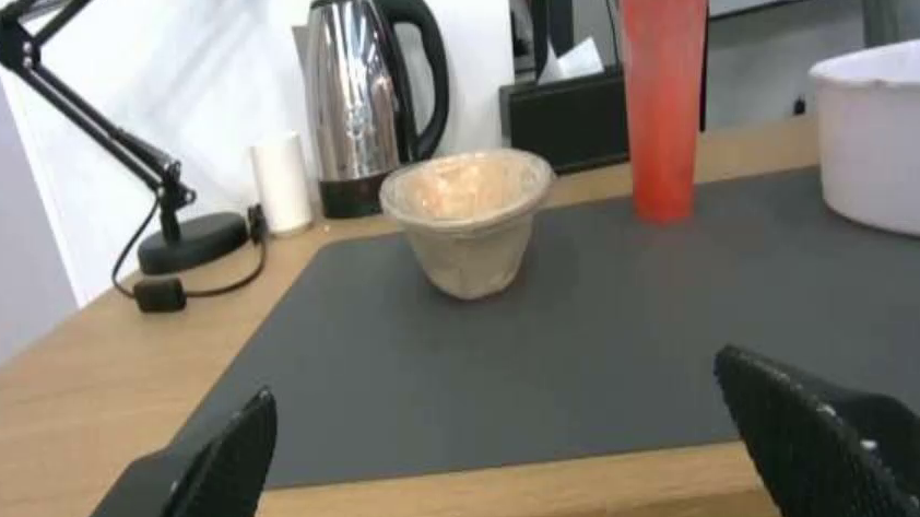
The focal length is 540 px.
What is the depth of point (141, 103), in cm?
89.2
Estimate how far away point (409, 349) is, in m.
0.416
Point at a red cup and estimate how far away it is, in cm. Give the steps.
Pixel: (662, 6)
Endpoints: (626, 95), (699, 95)
Apparent span = 699 - 626 = 73 px
Actual span ≈ 6.5 cm
Distance from the camera = focal length * actual span / apparent span = 540 * 6.5 / 73 = 48.1 cm
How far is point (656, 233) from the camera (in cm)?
51.6
